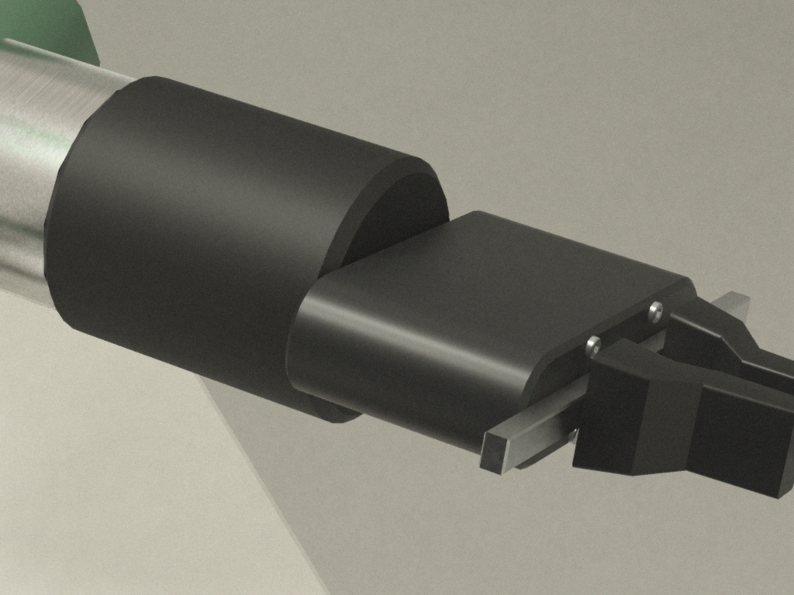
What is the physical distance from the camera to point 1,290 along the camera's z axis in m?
0.735

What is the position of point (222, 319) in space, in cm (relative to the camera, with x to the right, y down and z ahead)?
(-4.0, 0.5, 68.0)

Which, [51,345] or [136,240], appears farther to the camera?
[51,345]

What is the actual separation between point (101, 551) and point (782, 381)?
0.906 feet

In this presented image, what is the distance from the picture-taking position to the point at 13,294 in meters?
0.732

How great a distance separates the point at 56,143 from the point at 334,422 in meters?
0.093

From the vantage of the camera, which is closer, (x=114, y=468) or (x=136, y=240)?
(x=136, y=240)

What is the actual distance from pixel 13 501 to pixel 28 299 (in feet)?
0.539

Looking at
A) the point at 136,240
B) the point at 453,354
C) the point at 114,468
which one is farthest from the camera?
the point at 114,468

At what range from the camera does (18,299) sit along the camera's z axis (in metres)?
0.944

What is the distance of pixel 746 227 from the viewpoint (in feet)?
6.482

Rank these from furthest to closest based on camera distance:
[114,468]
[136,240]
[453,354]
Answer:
[114,468] → [136,240] → [453,354]

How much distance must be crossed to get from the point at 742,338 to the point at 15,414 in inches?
12.05

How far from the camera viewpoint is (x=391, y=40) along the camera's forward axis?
2118mm

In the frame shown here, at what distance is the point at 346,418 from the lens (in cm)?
69.9

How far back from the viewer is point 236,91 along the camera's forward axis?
81.80 inches

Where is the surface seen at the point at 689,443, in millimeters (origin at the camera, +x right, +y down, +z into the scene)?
(64, 32, 647)

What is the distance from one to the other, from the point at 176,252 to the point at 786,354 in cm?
124.4

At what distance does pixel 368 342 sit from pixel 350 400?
15mm

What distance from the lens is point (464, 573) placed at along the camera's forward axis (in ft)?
5.767

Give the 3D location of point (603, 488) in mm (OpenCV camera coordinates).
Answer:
(125, 116, 1807)

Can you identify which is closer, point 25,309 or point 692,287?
point 692,287

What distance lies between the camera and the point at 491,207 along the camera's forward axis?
1991 millimetres
